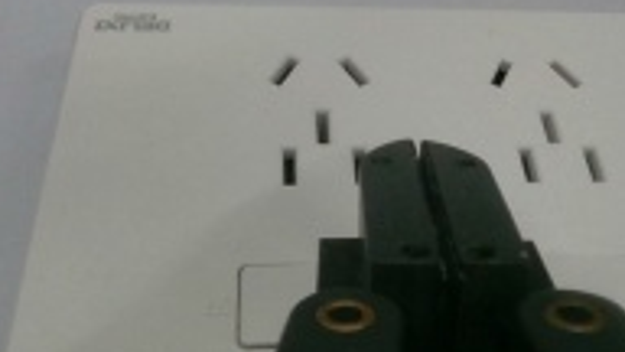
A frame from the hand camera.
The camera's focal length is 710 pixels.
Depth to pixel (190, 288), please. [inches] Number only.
4.4
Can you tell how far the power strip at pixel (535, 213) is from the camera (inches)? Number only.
4.8
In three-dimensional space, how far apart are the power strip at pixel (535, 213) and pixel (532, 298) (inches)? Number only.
2.0
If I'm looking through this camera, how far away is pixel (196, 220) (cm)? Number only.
11.9
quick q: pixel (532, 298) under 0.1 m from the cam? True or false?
true
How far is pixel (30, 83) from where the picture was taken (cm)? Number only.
16.7
